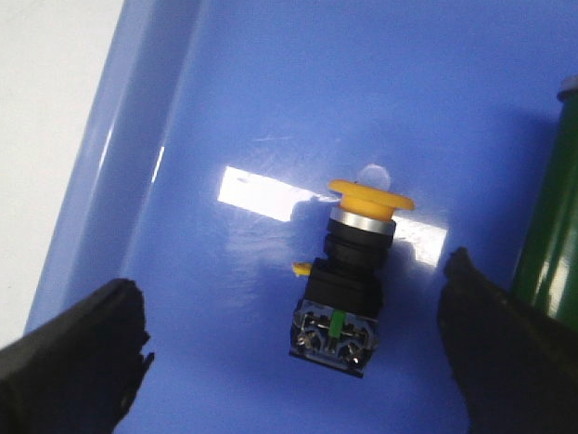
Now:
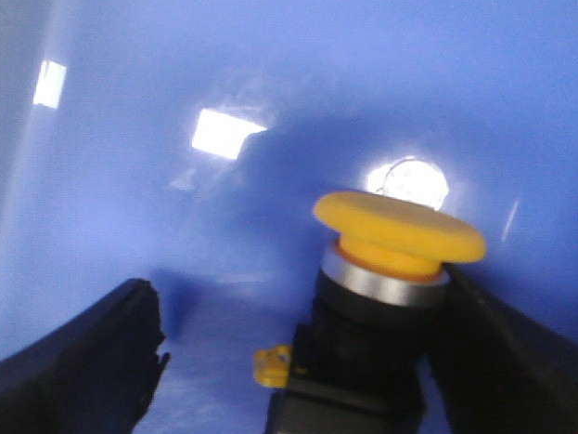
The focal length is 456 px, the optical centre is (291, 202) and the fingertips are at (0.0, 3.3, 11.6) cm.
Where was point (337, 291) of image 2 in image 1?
[338, 226]
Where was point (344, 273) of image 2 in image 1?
[343, 216]
